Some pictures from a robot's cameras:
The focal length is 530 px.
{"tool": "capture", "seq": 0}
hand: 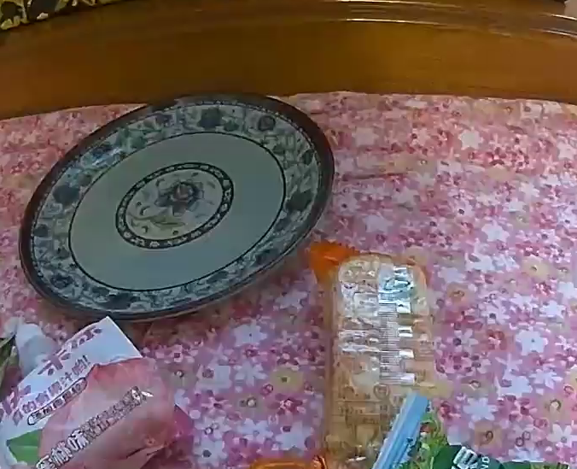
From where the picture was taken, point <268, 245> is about two hundred fifty millimetres away.
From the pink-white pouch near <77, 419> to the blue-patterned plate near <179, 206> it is one hundred forty-seven millimetres.
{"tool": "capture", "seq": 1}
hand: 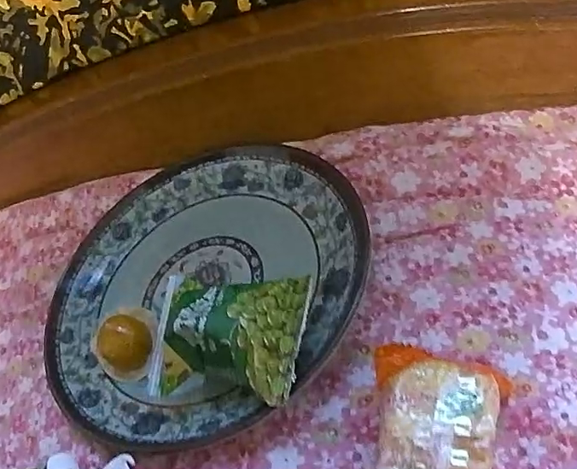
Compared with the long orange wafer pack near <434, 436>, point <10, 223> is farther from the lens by one hundred eighty-two millimetres.
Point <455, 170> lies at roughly two hundred forty-two millimetres from the camera.
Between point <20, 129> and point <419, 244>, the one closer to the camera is point <419, 244>.
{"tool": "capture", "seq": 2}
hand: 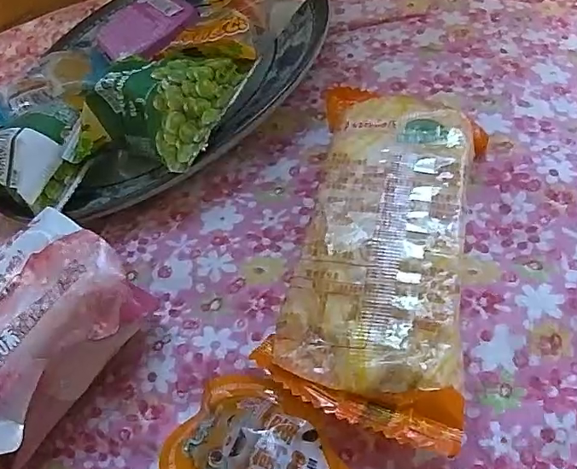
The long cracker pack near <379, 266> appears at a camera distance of one hundred twenty-two millimetres.
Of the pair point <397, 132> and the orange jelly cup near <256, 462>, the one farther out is point <397, 132>.
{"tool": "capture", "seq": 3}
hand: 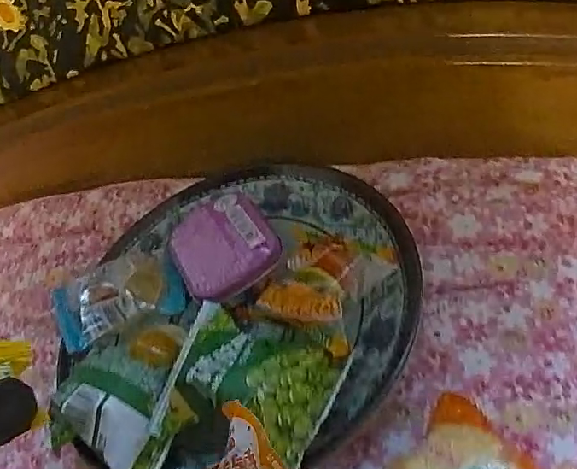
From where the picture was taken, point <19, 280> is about three hundred two millimetres away.
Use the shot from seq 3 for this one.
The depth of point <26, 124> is three hundred three millimetres.
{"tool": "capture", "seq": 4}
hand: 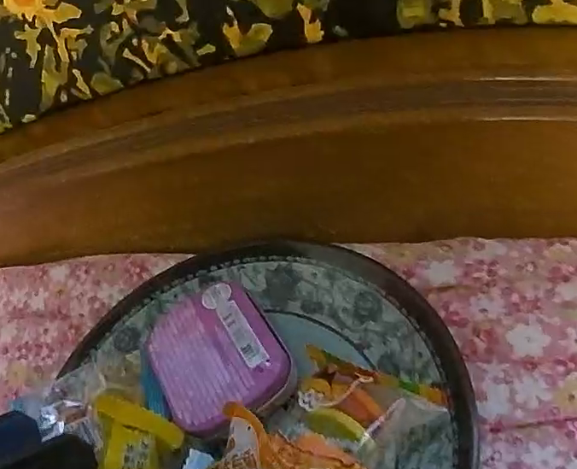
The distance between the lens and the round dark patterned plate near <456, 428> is one hundred forty-three millimetres.
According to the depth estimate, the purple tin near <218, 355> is one hundred eighty-three millimetres from the camera.
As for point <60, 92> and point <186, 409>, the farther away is point <60, 92>.
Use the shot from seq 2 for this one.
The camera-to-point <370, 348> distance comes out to one hundred thirteen millimetres.
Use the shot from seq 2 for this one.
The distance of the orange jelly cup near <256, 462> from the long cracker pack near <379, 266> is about fifty-three millimetres.
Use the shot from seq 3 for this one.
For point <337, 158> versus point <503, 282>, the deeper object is point <337, 158>.
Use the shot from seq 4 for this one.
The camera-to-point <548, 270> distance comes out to one hundred sixty-nine millimetres.
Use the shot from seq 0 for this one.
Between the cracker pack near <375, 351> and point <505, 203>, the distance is one hundred thirty-four millimetres.
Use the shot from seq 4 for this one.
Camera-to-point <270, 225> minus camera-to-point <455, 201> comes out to twenty-nine millimetres.
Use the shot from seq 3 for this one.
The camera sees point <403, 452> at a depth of one hundred seventy-two millimetres.
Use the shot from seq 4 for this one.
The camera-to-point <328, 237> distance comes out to two hundred eight millimetres.
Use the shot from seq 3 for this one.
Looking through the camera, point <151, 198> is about two hundred ninety-six millimetres away.
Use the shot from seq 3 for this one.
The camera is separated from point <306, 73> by two hundred thirty-nine millimetres.
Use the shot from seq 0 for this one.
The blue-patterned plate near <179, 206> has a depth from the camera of two hundred eighty-four millimetres.
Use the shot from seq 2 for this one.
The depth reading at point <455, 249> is one hundred twenty-one millimetres.
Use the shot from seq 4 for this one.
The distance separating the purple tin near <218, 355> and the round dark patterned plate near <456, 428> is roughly eighty-seven millimetres.
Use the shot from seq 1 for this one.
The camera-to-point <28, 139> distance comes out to three hundred twelve millimetres.
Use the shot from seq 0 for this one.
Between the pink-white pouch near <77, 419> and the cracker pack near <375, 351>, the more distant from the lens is the cracker pack.
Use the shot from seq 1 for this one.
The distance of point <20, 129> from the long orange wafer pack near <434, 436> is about three hundred five millimetres.
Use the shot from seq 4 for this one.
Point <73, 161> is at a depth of two hundred seventeen millimetres.
